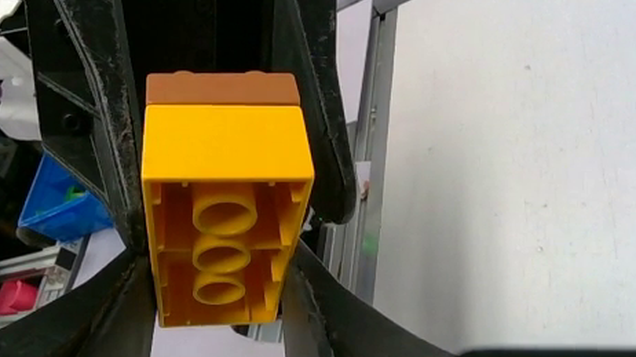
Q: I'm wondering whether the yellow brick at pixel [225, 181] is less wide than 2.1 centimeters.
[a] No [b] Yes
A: a
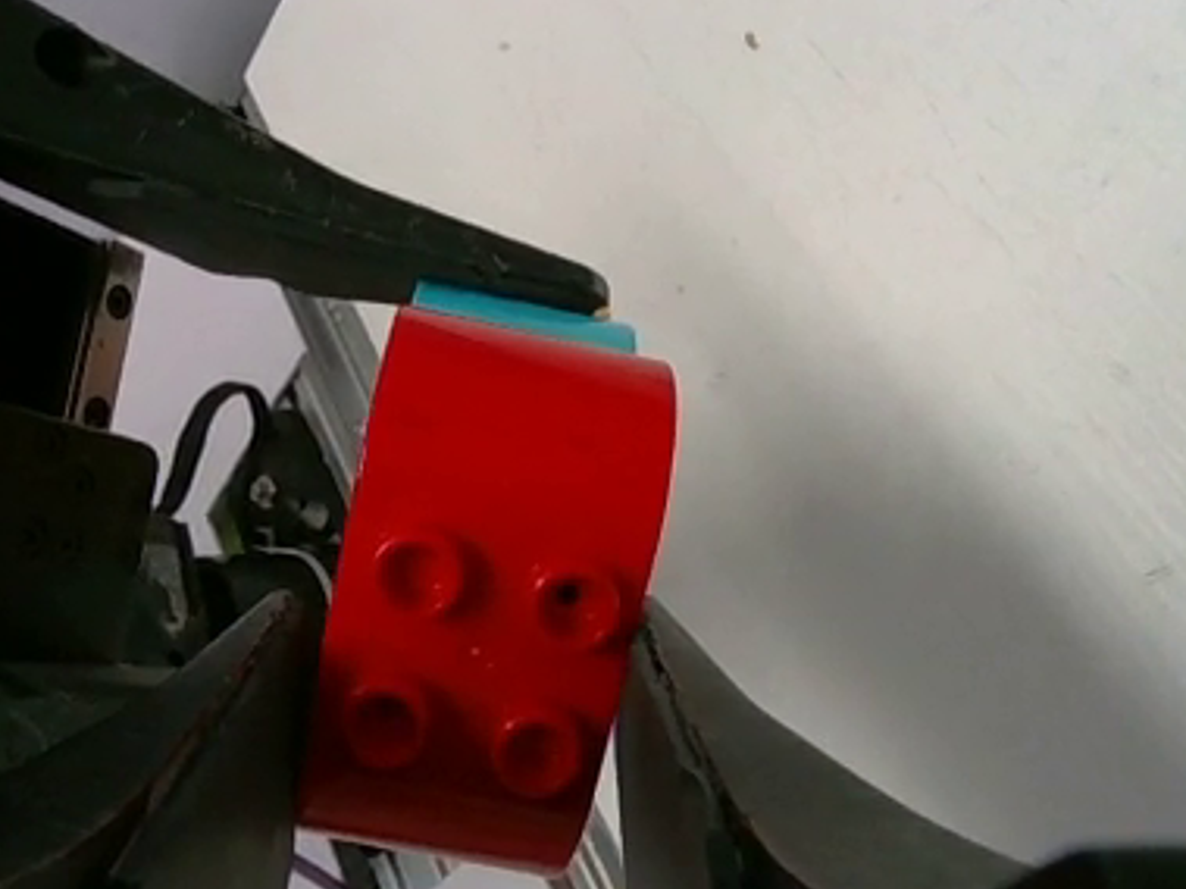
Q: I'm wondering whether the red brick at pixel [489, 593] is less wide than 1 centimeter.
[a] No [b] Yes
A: a
